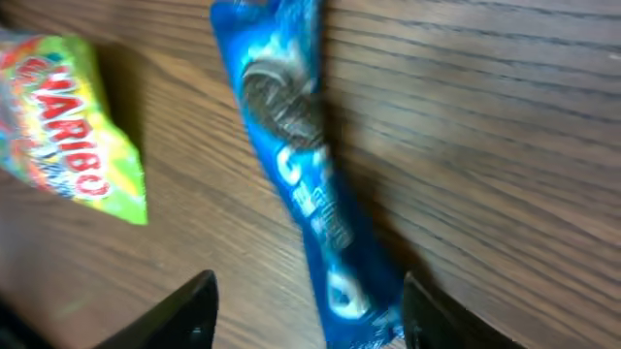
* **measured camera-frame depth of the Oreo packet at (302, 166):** 6 inches.
